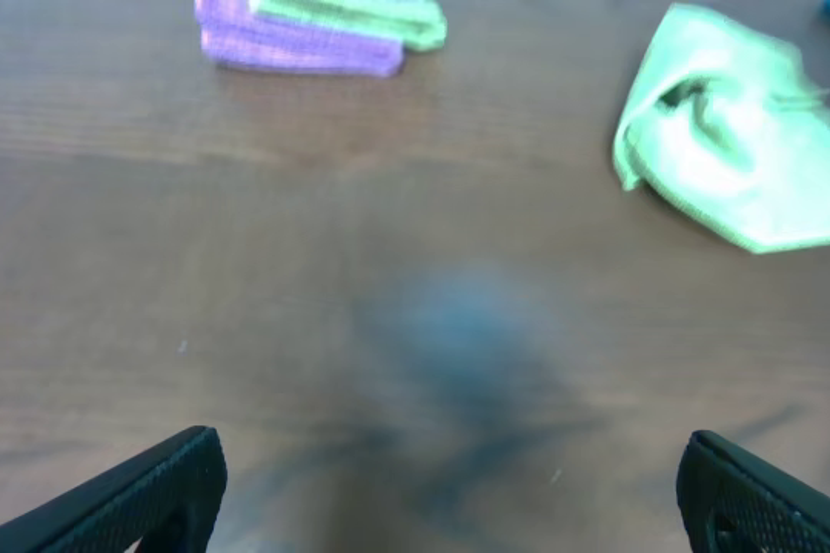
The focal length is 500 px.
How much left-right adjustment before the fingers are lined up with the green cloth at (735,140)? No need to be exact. right 19 centimetres
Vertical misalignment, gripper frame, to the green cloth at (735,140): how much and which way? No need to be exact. up 1 centimetre
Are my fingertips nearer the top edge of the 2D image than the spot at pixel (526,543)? yes
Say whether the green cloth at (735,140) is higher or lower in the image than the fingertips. higher
